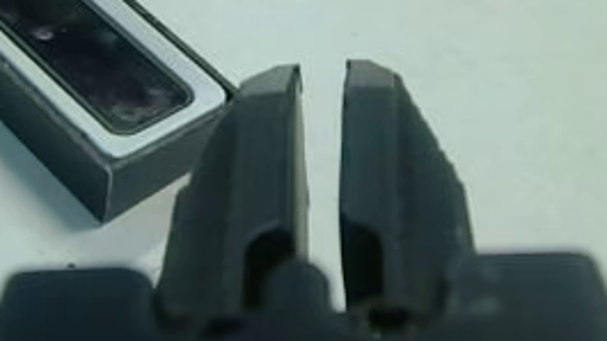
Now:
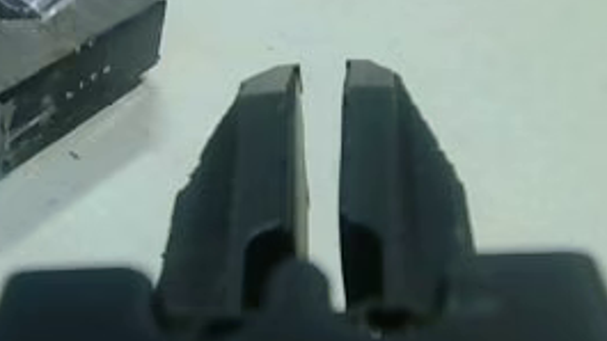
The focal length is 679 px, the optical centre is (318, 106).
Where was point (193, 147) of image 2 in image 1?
hidden
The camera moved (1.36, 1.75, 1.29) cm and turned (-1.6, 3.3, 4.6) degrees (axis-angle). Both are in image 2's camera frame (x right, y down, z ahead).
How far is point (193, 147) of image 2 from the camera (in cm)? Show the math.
In image 1: hidden, so can't triangulate
Depth ~ 18.3 cm
